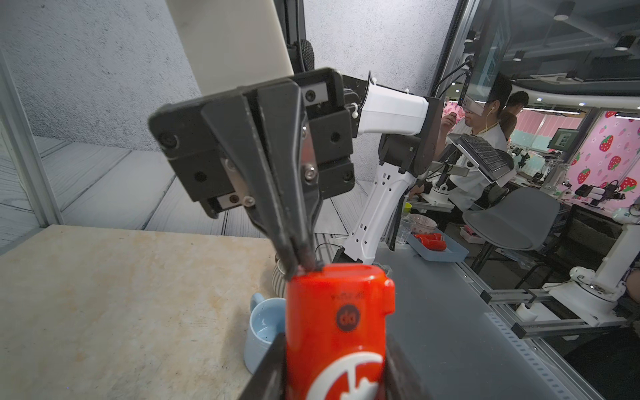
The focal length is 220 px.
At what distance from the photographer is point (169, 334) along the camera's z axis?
40.6cm

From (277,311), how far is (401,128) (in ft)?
1.25

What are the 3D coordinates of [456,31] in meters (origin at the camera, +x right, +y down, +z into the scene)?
(0.339, -0.446, 0.589)

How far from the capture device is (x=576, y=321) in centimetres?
64.8

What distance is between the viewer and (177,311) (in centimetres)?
44.5

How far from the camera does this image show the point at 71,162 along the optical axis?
55.7cm

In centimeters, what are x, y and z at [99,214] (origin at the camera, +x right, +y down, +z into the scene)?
(-62.9, 0.6, 61.3)

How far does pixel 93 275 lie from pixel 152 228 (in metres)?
0.20

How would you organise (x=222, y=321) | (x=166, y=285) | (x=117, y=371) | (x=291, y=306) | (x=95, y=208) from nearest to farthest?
(x=291, y=306) < (x=117, y=371) < (x=222, y=321) < (x=166, y=285) < (x=95, y=208)

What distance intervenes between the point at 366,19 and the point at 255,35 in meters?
0.60

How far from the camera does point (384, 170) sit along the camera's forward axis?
0.43 m

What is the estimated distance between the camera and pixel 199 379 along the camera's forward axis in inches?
14.08

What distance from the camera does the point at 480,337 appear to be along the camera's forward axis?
557 millimetres

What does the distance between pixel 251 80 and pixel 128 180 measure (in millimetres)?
697

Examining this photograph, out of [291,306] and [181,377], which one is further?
[181,377]

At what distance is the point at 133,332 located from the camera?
39.6 centimetres

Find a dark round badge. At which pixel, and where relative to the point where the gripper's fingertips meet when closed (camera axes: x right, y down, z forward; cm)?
(348, 318), offset (0.6, -2.1, -2.8)

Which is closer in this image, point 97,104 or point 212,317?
point 212,317
